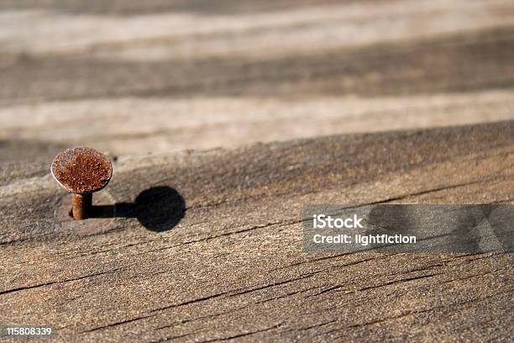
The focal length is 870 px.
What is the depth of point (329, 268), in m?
0.133
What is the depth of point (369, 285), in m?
0.131
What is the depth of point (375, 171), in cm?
14.8
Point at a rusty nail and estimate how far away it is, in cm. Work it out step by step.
Position in the image: (81, 176)
Edges: (80, 147), (84, 218)
Size in the image = √((84 − 80)² + (218 − 147)²) = 71 px
Actual size ≈ 1.1 cm
Distance from the camera = focal length × actual size ÷ size in the image = 870 × 1.1 ÷ 71 = 13.5 cm
